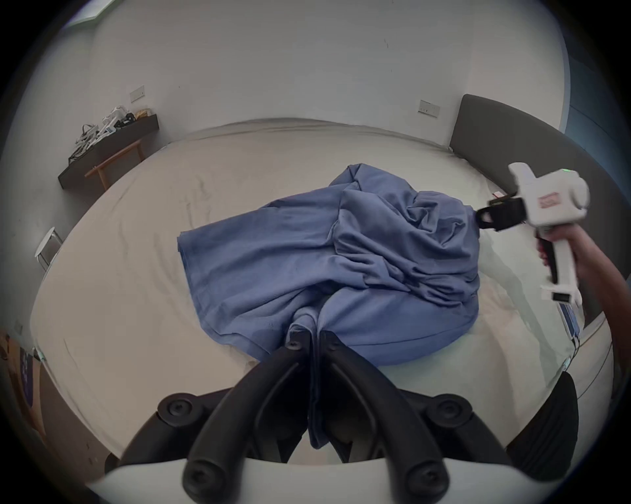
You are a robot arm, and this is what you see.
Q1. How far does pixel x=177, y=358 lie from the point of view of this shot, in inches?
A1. About 5.8 inches

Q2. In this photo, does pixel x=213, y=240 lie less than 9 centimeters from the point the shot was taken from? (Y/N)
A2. N

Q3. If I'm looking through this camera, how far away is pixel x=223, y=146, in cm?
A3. About 61.7 centimeters

